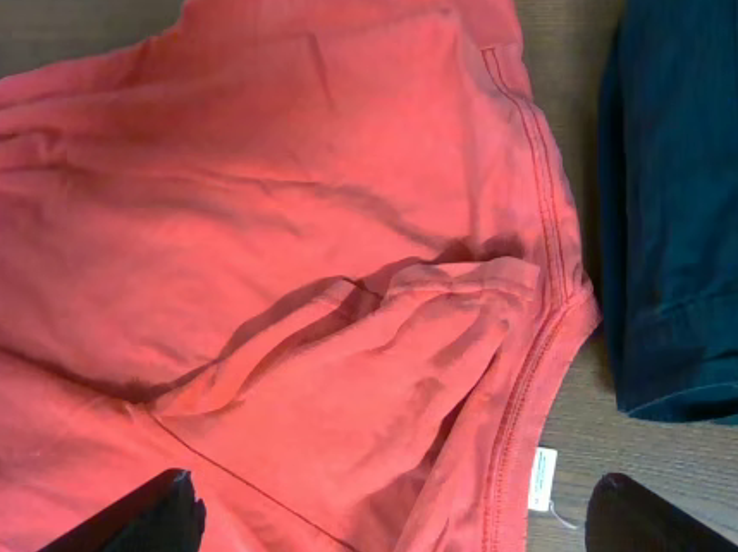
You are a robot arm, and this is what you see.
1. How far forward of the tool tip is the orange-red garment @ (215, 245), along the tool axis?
24.9 centimeters
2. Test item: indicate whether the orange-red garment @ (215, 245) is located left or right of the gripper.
left
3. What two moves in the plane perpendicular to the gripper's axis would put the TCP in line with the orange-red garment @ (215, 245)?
left by 10.9 centimeters, down by 4.1 centimeters
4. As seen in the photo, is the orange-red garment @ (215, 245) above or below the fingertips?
above
